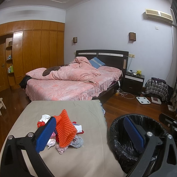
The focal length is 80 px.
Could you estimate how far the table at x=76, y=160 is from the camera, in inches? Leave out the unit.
8.8
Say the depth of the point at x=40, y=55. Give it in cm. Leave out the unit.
265.3
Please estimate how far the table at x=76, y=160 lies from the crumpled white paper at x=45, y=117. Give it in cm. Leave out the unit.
27.0
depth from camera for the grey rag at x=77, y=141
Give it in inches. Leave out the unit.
10.6
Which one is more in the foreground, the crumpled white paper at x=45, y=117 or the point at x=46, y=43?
crumpled white paper at x=45, y=117
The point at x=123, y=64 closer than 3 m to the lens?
Yes
